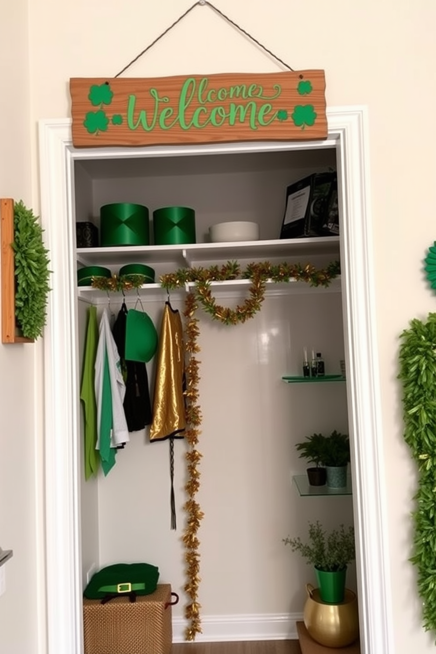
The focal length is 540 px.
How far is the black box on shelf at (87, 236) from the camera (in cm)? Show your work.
Edge pixels: (87, 221), (87, 247)
True span ≈ 13.4 cm
Span in the image = 247 - 221 = 26 px
Distance = focal length × true span / span in the image = 540 × 13.4 / 26 = 278.3 cm
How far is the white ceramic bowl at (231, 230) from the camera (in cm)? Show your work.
Edge pixels: (209, 232), (259, 230)
True span ≈ 24.4 cm
Span in the image = √((259 - 209)² + (232 - 230)²) = 50 px
Distance = focal length × true span / span in the image = 540 × 24.4 / 50 = 263.5 cm
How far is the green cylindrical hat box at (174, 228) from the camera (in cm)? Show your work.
Edge pixels: (152, 225), (195, 225)
True span ≈ 21.2 cm
Span in the image = 195 - 152 = 43 px
Distance = focal length × true span / span in the image = 540 × 21.2 / 43 = 266.2 cm
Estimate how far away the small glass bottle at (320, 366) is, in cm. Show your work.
Edge pixels: (319, 352), (320, 376)
True span ≈ 12.8 cm
Span in the image = √((320 - 319)² + (376 - 352)²) = 24 px
Distance = focal length × true span / span in the image = 540 × 12.8 / 24 = 288.0 cm
